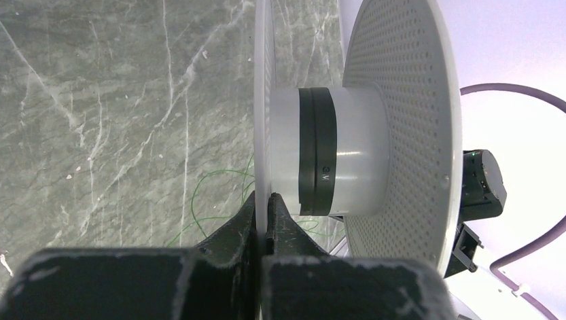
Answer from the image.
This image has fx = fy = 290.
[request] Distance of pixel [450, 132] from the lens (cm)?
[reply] 10.6 centimeters
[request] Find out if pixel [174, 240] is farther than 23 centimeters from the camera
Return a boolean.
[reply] true
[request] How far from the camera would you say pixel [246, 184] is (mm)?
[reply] 453 millimeters
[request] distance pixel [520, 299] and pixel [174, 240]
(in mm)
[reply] 416 millimeters
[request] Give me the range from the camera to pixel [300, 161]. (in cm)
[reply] 15.6 centimeters
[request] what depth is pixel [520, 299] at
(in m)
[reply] 0.335 meters
